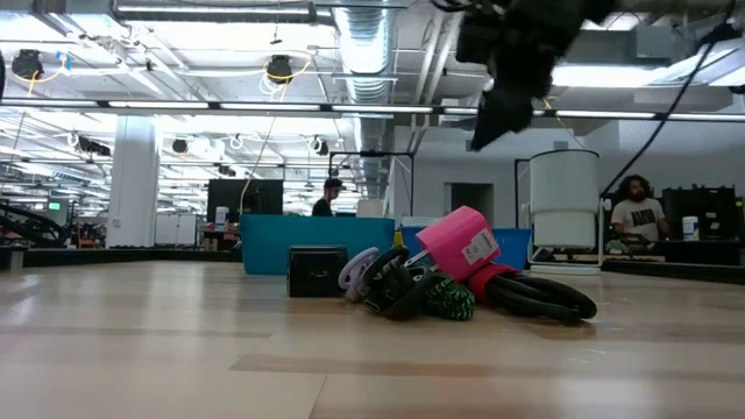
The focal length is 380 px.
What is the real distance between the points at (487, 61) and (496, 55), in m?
0.073
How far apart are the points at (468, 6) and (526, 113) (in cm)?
12.7
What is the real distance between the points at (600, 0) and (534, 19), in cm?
15.8
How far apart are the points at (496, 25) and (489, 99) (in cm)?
8.8
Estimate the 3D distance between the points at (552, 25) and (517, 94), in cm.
6.7
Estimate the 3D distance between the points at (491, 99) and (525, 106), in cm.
10.7
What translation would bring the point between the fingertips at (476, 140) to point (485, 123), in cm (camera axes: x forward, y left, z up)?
-2.1, -0.3, 1.2
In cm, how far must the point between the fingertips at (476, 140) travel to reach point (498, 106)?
3.9
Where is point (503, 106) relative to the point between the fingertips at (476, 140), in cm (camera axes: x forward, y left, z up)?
-2.5, -1.9, 2.8
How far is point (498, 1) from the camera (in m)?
0.374
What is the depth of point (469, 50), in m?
0.416
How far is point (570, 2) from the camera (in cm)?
38.1
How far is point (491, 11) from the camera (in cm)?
37.3
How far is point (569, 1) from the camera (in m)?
0.381
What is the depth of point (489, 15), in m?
0.372
